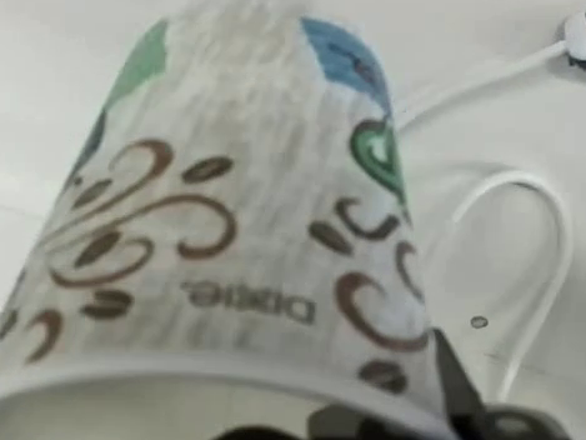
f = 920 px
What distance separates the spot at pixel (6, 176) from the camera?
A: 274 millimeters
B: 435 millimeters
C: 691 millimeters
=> C
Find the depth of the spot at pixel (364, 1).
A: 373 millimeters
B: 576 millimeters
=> B
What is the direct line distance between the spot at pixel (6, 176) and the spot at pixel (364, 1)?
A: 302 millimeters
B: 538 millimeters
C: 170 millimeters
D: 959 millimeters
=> A
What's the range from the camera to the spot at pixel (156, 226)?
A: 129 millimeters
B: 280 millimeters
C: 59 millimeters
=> A
